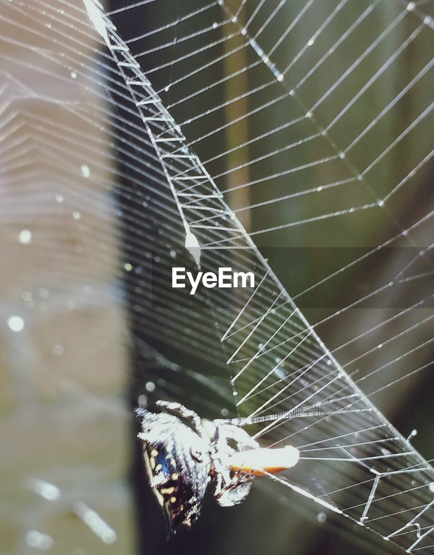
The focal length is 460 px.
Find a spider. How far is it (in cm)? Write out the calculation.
Position in the image: (202, 461)
Opposite edges: (143, 454), (292, 466)
Size in pixels = sqrt((292 - 143)^2 + (466 - 454)^2) = 149 px
Physical size: about 1.2 cm
Distance from the camera = focal length * physical size / size in pixels = 460 * 1.2 / 149 = 3.7 cm
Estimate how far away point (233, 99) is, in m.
0.033
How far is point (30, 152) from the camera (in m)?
0.036
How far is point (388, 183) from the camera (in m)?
0.033
